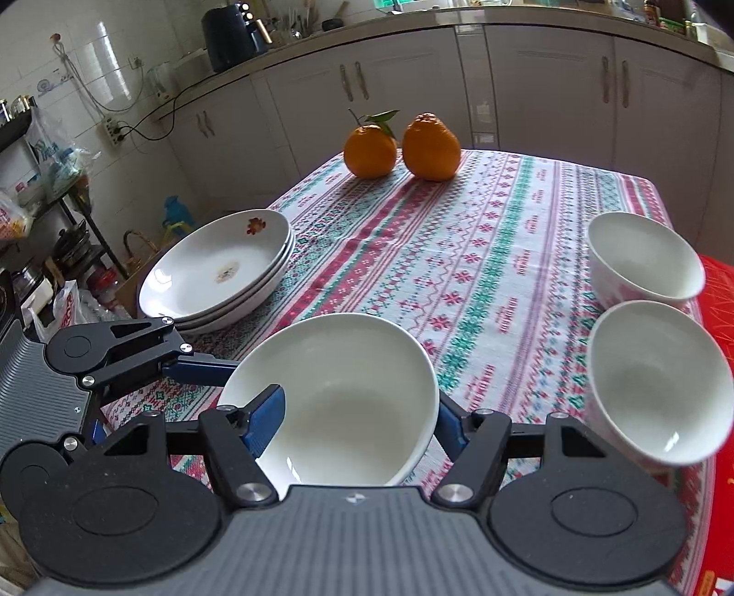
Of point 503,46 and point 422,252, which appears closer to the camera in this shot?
point 422,252

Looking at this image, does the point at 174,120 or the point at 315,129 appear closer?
the point at 315,129

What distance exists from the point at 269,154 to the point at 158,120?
80.6 cm

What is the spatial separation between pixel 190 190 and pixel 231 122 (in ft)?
2.068

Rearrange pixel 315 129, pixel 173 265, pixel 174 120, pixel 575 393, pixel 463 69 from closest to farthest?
pixel 575 393 → pixel 173 265 → pixel 463 69 → pixel 315 129 → pixel 174 120

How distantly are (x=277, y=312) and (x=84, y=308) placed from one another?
112.9cm

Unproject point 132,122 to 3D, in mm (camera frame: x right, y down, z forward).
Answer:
(-1211, -1040, 1329)

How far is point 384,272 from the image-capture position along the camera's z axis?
12.65 inches

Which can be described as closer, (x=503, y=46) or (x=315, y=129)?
(x=503, y=46)

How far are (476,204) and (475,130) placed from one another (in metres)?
0.751

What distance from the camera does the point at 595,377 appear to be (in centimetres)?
16.4

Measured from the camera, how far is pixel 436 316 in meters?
0.269

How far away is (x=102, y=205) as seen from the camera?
1346 mm

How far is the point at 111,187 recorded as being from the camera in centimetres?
135.9

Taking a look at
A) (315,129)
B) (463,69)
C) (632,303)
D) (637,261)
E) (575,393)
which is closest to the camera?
(632,303)

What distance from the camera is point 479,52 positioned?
0.722m

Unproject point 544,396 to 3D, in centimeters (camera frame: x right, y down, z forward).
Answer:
(12.2, 5.3, 19.5)

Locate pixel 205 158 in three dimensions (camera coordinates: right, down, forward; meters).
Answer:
(-0.807, -0.837, 1.566)

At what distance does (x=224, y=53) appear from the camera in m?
1.044

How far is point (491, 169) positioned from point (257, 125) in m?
1.217

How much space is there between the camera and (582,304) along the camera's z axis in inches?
9.27

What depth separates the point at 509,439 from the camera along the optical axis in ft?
0.268

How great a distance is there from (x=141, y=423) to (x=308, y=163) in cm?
142.5
